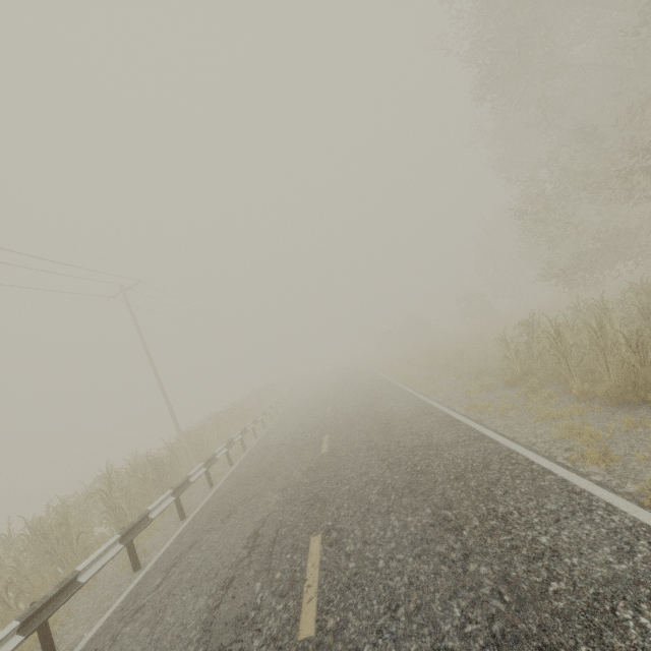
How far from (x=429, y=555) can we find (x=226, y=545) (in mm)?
3853

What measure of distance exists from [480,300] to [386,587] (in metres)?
31.9

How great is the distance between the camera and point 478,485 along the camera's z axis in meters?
4.82

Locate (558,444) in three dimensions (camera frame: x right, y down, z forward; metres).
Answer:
(3.99, 2.03, 5.56)

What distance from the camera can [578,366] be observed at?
784 centimetres

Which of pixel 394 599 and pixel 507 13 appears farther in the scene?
pixel 507 13

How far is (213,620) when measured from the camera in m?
3.97

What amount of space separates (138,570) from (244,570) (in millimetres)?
3484

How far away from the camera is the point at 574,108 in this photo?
17.9m

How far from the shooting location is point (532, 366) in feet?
30.2

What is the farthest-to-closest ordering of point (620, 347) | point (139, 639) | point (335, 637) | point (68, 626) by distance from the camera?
point (620, 347), point (68, 626), point (139, 639), point (335, 637)

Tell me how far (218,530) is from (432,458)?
4572 millimetres

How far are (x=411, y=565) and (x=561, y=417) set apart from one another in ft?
15.3

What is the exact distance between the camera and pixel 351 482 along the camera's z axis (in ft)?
21.1

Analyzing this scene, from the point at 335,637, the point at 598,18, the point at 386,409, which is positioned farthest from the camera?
the point at 598,18

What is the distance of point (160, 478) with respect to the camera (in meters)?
11.3

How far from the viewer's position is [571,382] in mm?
7180

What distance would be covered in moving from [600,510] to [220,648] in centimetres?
441

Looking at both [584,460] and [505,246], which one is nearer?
[584,460]

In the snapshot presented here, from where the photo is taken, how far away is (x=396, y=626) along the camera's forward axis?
2.99m

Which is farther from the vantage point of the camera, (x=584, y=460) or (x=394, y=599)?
(x=584, y=460)

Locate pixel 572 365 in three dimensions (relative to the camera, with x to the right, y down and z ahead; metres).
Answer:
(5.93, 0.97, 7.82)

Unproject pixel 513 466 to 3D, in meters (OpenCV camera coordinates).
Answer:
(2.92, 2.19, 5.07)
